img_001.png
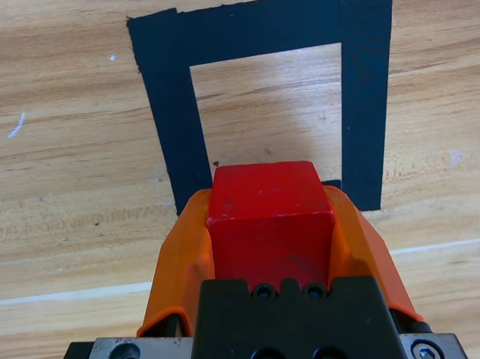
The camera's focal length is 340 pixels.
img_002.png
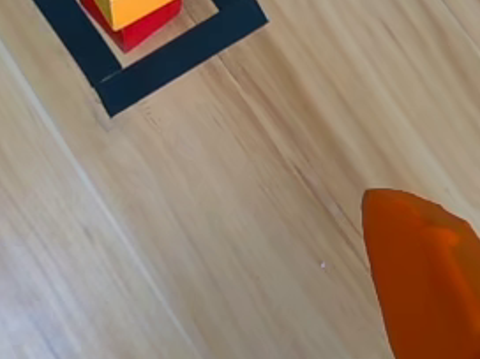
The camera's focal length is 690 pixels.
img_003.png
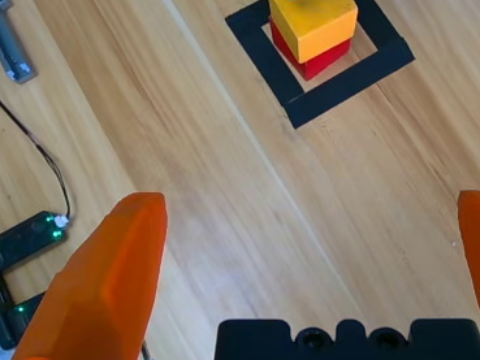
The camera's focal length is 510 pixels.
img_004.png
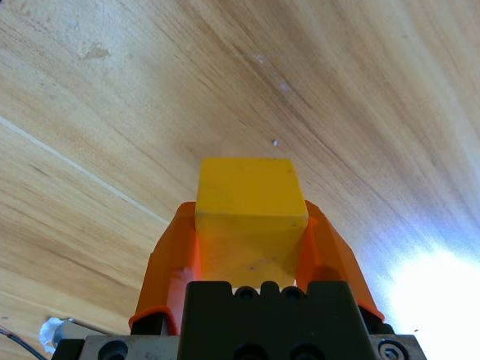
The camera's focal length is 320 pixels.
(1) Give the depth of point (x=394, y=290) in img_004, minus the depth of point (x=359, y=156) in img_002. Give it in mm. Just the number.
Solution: -108
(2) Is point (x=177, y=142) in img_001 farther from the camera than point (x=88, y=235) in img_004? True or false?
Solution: false
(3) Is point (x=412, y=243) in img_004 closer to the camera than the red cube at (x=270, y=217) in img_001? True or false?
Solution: false
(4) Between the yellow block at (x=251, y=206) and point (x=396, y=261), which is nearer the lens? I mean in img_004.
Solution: yellow block at (x=251, y=206)
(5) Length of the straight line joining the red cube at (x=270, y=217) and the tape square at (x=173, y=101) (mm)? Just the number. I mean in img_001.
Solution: 69
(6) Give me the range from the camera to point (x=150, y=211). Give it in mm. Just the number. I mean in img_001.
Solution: 169
